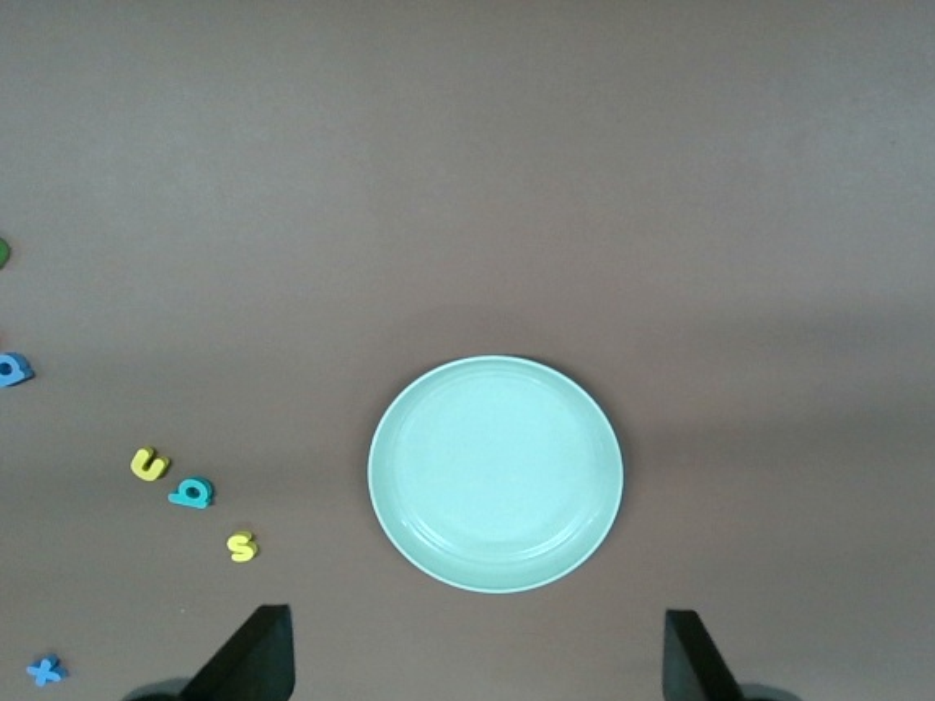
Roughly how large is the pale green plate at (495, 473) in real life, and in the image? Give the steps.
Real size ≈ 20.2 cm
Edges: (367, 474), (624, 474)
Apparent size = 624 - 367 = 257 px
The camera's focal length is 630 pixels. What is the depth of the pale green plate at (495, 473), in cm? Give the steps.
Depth = focal length · real size / apparent size = 630 · 20.2 / 257 = 49.5 cm
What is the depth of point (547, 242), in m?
0.471
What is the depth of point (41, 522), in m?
0.537
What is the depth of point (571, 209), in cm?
46.5
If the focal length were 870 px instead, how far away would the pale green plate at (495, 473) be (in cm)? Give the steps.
Depth = focal length · real size / apparent size = 870 · 20.2 / 257 = 68.4 cm
